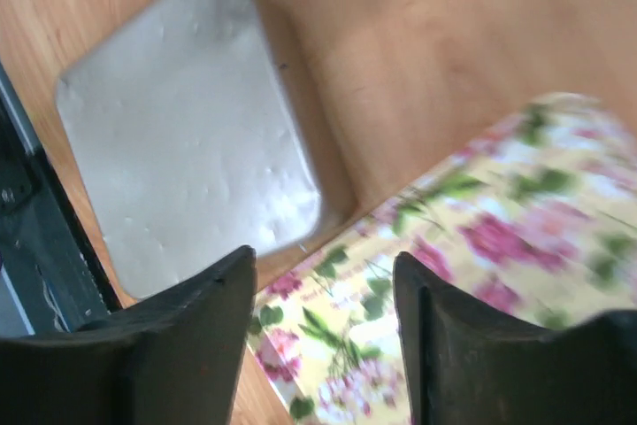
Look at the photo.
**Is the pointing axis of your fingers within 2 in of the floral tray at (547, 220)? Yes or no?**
no

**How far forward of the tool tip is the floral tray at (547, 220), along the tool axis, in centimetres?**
6.8 cm

